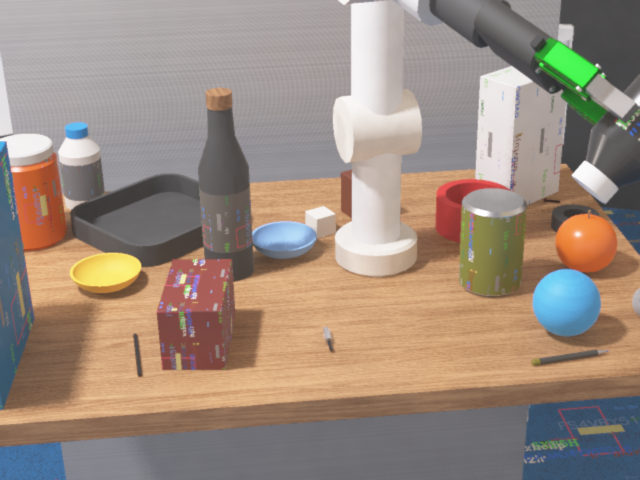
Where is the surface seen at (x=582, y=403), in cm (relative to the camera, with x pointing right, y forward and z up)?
(63.8, 266.2, -39.7)

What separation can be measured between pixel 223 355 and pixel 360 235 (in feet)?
0.893

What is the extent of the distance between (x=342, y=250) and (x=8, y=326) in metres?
0.411

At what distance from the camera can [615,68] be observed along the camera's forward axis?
3443 millimetres

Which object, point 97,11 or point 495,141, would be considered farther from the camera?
point 97,11

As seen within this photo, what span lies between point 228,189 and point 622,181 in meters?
0.612

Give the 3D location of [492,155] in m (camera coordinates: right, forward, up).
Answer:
(0.231, 1.468, 0.113)

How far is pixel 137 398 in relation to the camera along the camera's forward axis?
3.640 ft

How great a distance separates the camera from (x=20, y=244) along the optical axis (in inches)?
47.21

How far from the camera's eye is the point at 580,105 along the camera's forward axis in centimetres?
80.4

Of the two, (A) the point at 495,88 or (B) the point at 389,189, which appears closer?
(B) the point at 389,189

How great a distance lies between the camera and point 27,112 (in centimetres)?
162.8

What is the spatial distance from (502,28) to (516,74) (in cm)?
67.3

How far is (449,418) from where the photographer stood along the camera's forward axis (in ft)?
6.446

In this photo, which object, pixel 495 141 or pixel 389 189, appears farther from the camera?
pixel 495 141

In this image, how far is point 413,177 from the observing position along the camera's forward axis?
5.238 ft

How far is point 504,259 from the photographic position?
1254 mm
